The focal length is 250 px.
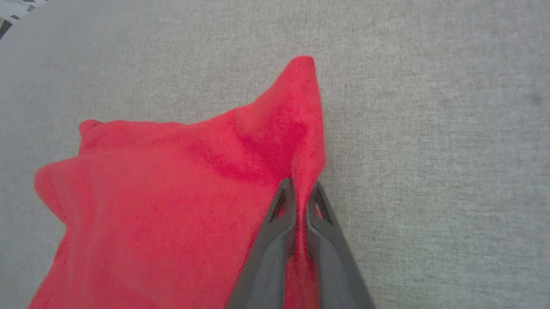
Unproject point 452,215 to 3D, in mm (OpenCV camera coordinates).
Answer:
(80, 28, 107)

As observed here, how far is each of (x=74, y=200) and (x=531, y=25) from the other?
297mm

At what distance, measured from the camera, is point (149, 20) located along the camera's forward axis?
0.760 ft

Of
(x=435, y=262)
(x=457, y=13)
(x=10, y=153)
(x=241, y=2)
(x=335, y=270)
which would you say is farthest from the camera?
(x=10, y=153)

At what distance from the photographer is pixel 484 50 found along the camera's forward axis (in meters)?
0.120

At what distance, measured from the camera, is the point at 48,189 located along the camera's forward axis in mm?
194

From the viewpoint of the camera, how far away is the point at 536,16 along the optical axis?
0.116 metres

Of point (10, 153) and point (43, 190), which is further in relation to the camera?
point (10, 153)

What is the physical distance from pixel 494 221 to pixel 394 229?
0.042 metres

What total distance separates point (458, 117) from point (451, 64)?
30mm

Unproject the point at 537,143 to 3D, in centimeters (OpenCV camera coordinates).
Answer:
(11.7, -0.5, 10.2)

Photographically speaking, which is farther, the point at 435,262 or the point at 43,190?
the point at 43,190

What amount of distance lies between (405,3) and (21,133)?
366 millimetres

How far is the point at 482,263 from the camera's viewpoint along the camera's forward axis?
9.9cm

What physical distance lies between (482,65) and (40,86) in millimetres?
387

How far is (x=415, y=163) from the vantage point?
4.66 inches

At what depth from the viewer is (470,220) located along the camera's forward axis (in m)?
0.104

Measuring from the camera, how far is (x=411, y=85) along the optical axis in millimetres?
129

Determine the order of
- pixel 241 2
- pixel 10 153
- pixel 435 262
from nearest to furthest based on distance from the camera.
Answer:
pixel 435 262 → pixel 241 2 → pixel 10 153

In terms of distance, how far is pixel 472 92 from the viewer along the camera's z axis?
4.61 inches

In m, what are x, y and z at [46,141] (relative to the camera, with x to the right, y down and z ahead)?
(-0.213, -0.012, 0.240)

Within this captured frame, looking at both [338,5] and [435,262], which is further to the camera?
[338,5]
